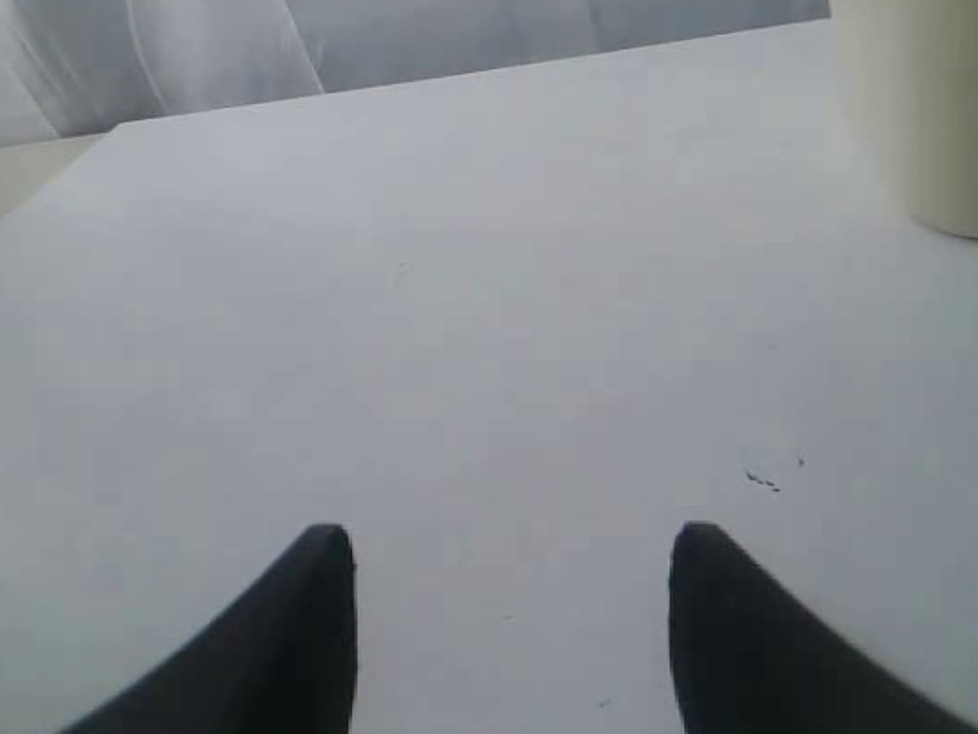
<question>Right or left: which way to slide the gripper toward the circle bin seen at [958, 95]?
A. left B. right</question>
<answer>B</answer>
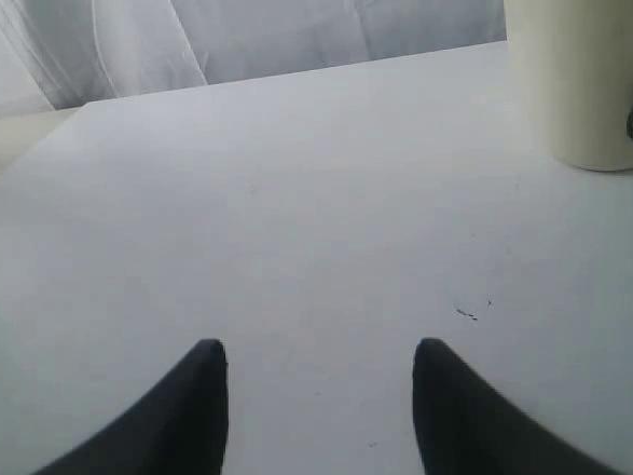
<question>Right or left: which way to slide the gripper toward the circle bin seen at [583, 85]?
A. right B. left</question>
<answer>A</answer>
